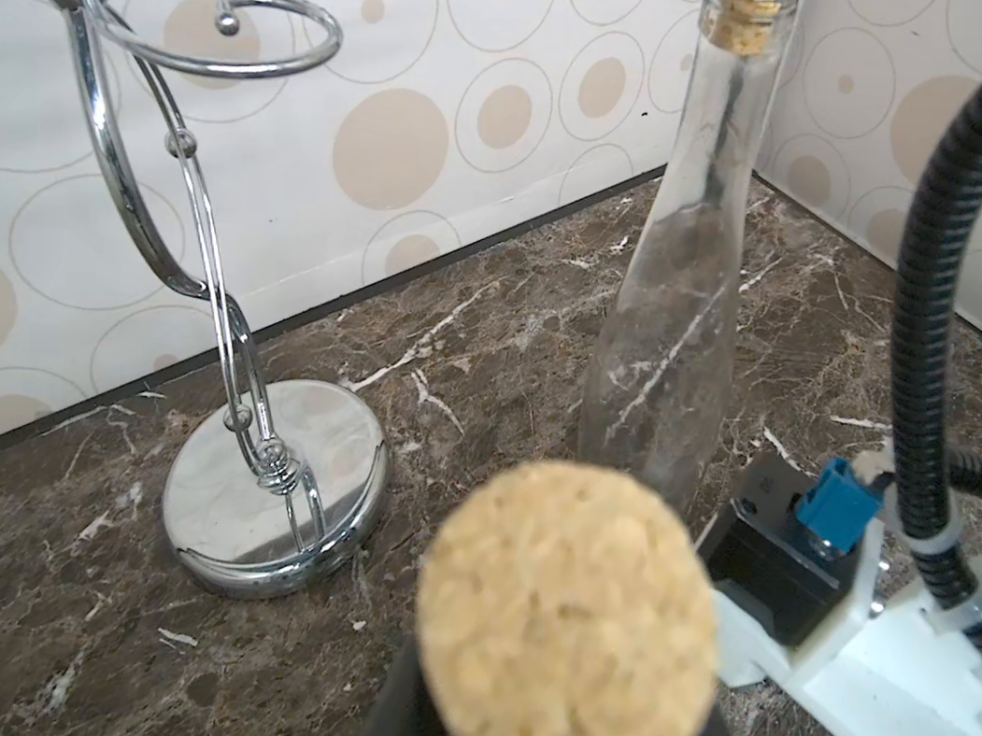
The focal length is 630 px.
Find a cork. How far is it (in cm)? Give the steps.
Position in the image: (586, 537)
Edge pixels: (433, 698), (705, 571)
Span in the image = √((705 − 433)² + (698 − 571)²) = 300 px
True span ≈ 2.7 cm
Depth = focal length × true span ÷ span in the image = 630 × 2.7 ÷ 300 = 5.7 cm
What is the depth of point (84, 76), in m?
0.215
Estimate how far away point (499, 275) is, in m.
0.579
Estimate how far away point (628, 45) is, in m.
0.611
